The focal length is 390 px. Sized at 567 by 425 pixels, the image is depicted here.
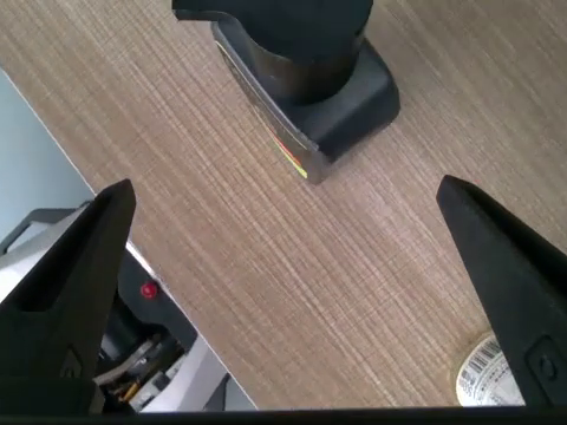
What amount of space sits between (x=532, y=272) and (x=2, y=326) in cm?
10.5

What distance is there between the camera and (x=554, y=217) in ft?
0.697

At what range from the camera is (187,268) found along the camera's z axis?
0.218m

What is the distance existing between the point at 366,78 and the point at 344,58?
1.01 inches

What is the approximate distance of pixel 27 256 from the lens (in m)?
0.644

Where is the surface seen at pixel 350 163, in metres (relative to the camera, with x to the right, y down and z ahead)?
(0.036, -0.027, 0.216)

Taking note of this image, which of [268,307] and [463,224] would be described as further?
[268,307]

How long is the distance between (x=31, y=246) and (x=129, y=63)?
1.960ft

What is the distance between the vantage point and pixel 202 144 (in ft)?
0.717

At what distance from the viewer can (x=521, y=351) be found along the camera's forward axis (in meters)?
0.089

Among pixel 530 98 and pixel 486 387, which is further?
pixel 530 98

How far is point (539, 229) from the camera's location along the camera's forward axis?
213 mm

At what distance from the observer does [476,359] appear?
7.61 inches

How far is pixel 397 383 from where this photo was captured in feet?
0.704

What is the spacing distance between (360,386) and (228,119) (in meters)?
0.166

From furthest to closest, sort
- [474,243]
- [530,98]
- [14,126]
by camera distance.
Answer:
[14,126] > [530,98] > [474,243]

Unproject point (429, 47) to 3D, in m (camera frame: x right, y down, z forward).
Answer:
(0.079, -0.090, 0.216)
